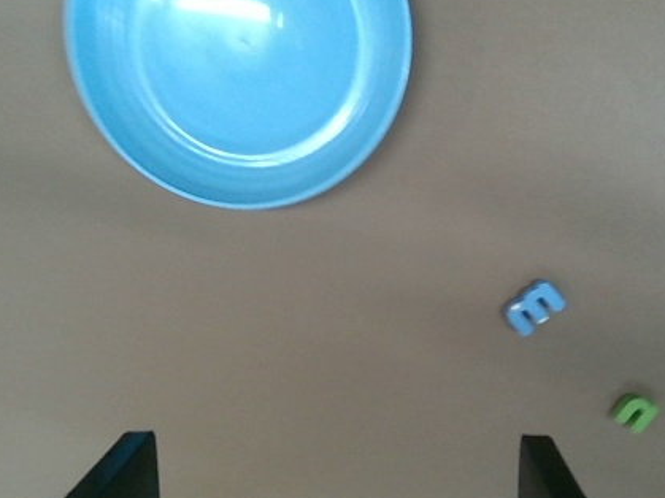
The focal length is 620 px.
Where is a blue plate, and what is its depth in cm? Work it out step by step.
Pixel: (238, 40)
Opposite edges: (65, 30), (410, 30)
Apparent size = 410 - 65 = 345 px
Real size ≈ 19.8 cm
Distance from the camera = focal length · real size / apparent size = 620 · 19.8 / 345 = 35.6 cm
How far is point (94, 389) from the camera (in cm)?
43.9
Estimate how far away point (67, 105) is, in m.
0.389
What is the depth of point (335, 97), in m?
0.379
